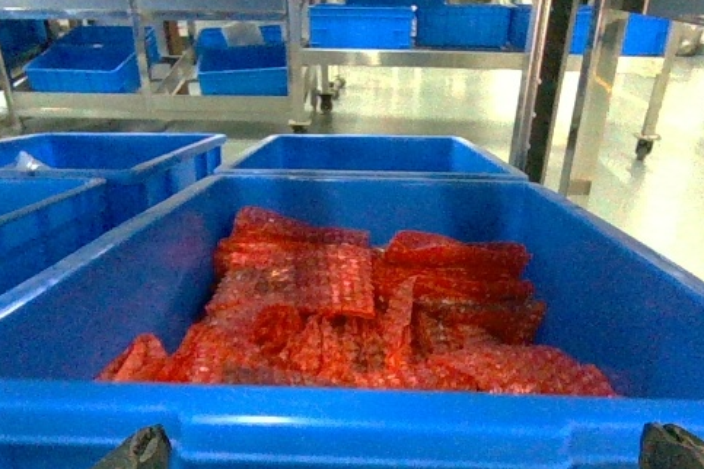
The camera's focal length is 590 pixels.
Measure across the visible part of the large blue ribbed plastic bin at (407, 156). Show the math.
Real size ≈ 34.9 cm
Endpoints: (244, 153), (499, 159)
Size in the image = √((499 − 244)² + (159 − 153)²) = 255 px
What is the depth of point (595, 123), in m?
0.847
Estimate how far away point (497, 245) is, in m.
0.550
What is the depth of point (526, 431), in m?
0.183
